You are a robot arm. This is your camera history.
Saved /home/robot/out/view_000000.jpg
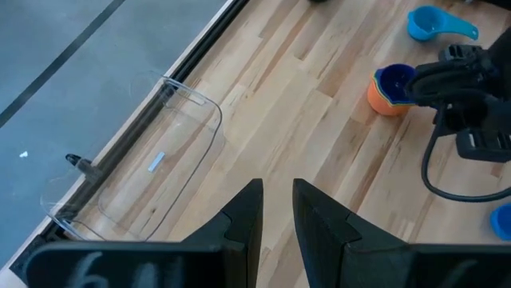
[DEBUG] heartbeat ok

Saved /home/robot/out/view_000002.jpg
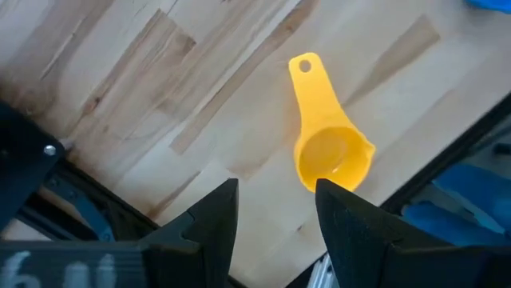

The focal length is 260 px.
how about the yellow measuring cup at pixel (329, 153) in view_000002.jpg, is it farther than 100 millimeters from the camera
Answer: yep
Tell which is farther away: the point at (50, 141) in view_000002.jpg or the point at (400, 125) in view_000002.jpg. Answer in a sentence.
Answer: Of the point at (50, 141) in view_000002.jpg and the point at (400, 125) in view_000002.jpg, the one sitting further away is the point at (400, 125) in view_000002.jpg.
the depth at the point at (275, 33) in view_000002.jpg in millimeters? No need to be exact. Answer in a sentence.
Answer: From where the picture was taken, the point at (275, 33) in view_000002.jpg is about 245 millimeters away.
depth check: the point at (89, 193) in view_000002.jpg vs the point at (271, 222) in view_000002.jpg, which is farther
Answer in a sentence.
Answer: Between the point at (89, 193) in view_000002.jpg and the point at (271, 222) in view_000002.jpg, the object deeper in the scene is the point at (271, 222) in view_000002.jpg.
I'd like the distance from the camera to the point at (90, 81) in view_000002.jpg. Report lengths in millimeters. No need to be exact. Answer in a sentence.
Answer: Judging by eye, the point at (90, 81) in view_000002.jpg is 248 millimeters from the camera.
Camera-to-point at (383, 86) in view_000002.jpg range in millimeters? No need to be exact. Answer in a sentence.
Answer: Measured from the camera, the point at (383, 86) in view_000002.jpg is 267 millimeters away.
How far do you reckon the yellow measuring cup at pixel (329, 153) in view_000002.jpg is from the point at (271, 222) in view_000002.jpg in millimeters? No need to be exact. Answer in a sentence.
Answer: Measured point to point, the yellow measuring cup at pixel (329, 153) in view_000002.jpg and the point at (271, 222) in view_000002.jpg are 105 millimeters apart.
